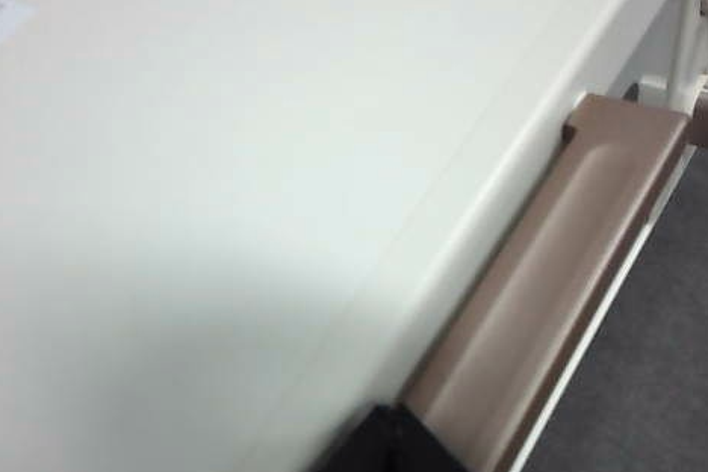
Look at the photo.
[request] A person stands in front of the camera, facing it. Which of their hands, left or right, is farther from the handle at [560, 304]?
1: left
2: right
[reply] 2: right
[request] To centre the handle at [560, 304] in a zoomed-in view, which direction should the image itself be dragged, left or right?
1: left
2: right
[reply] 1: left
